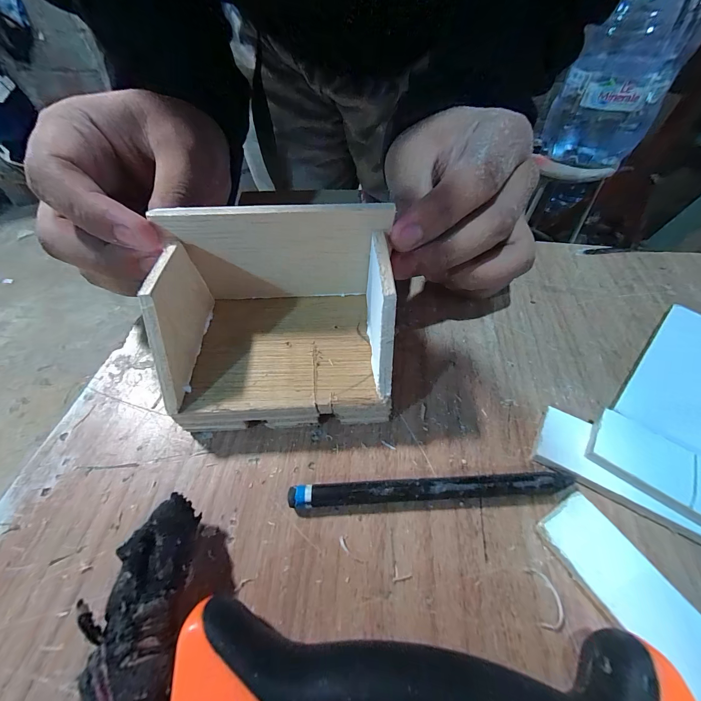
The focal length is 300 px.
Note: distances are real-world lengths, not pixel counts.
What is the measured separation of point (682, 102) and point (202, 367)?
5.479 feet

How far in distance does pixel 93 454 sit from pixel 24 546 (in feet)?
0.103

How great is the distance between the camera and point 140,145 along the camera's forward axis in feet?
0.468

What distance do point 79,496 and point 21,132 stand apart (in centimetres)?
223.0

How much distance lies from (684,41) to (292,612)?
1.193 meters

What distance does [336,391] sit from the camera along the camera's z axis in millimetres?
116

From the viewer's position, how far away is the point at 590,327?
161 millimetres

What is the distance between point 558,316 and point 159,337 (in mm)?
191

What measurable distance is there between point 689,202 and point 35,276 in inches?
118.77

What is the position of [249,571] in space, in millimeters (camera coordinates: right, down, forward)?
(-33, 72, 97)

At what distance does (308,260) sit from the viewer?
5.20 inches

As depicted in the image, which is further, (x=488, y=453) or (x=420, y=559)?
(x=488, y=453)

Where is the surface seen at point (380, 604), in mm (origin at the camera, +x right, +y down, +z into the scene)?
(9, 78, 92)

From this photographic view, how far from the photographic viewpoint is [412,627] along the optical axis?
0.293 feet

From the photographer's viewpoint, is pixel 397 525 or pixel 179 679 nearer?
pixel 179 679

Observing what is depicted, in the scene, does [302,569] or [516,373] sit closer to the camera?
[302,569]

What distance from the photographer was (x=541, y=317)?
0.541 feet

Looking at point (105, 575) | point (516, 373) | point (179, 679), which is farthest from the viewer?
point (516, 373)

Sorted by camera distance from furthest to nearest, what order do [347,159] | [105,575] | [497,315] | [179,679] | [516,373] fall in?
[347,159] → [497,315] → [516,373] → [105,575] → [179,679]

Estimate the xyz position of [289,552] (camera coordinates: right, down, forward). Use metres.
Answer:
(-0.020, 0.067, 0.100)

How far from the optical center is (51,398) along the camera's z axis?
0.967 m

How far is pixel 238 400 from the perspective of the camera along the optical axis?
114 millimetres

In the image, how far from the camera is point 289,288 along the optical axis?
0.143m
